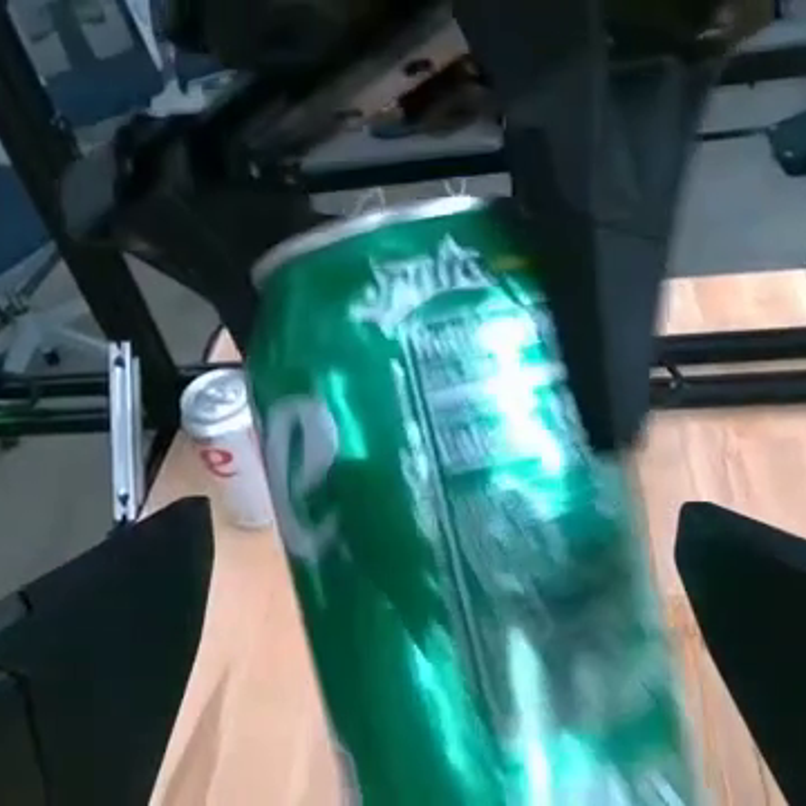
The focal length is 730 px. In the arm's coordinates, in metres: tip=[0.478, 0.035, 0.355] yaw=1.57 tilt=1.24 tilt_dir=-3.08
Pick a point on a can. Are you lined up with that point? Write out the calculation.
Can: pixel (451, 493)
Going straight down, the gripper lands at: (466, 525)
Error right in the picture ≈ -0.001 m
Error up in the picture ≈ 0.004 m
Picture right, in the arm's axes = (cos(yaw), sin(yaw)) = (cos(1.57), sin(1.57)) = (0.001, 1.000)
Picture up, in the arm's axes = (-sin(yaw), cos(yaw)) = (-1.000, 0.001)
Move = error right · picture right + error up · picture up = -0.001 · (0.001, 1.000) + 0.004 · (-1.000, 0.001) = (-0.004, -0.001) m
New position = tip + move = (0.478, 0.035) + (-0.004, -0.001) = (0.474, 0.034) m
Distance to move = √((-0.004)² + (-0.001)²) = 0.004 m
Lined up (within 0.02 m)? 0.004 < 0.02, so yes
